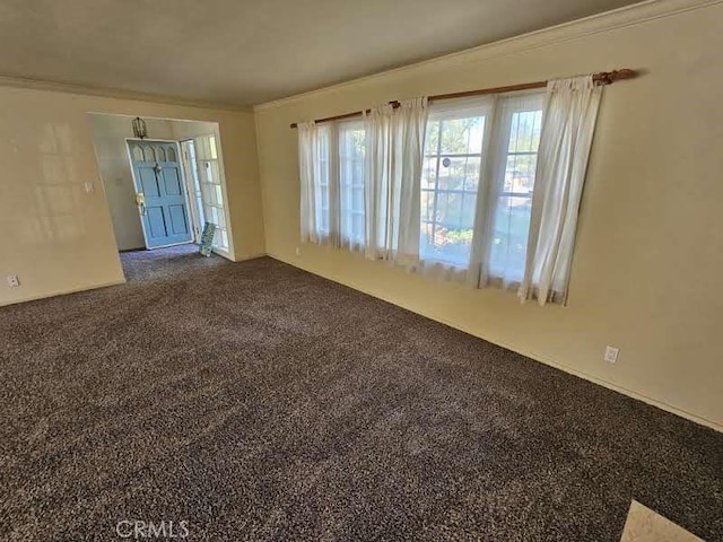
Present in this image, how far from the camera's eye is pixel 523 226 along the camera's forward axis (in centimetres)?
246

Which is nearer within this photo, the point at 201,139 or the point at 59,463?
the point at 59,463

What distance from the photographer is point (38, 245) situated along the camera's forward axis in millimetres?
3709

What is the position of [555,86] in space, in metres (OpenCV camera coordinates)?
(1.27, -1.21, 2.12)

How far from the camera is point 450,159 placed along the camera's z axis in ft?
9.09

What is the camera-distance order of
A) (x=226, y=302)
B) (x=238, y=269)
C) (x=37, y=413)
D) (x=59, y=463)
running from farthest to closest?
(x=238, y=269) → (x=226, y=302) → (x=37, y=413) → (x=59, y=463)

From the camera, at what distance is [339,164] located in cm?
379

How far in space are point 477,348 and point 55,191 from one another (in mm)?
4878

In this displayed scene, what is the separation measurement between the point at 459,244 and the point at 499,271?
1.38 ft

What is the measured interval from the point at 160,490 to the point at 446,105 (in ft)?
10.4

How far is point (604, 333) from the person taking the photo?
2258mm

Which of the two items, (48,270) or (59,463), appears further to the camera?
(48,270)

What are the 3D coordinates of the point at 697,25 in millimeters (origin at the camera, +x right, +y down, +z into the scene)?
(1765, -1290, 1702)

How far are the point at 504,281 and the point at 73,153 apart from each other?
4.88 metres

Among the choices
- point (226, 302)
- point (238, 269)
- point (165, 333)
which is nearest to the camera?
point (165, 333)

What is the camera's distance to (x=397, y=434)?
188 cm

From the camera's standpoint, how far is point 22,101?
3389 millimetres

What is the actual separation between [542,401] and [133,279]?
16.4ft

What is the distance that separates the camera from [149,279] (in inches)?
178

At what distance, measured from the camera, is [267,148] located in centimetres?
504

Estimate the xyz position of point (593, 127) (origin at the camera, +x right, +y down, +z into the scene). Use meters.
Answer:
(1.47, -0.91, 2.05)

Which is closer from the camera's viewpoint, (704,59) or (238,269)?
(704,59)

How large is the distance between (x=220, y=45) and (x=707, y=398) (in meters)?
4.01
